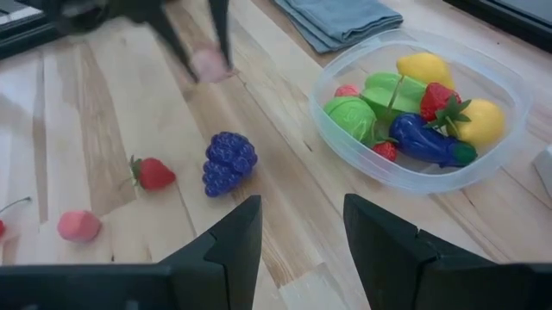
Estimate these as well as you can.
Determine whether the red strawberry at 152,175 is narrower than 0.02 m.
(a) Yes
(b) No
b
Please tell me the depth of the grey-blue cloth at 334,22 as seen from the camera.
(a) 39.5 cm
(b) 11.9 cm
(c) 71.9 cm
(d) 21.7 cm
a
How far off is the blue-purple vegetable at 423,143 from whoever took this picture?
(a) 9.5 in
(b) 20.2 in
a
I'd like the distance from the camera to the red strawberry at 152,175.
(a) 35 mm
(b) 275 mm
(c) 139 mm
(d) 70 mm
b
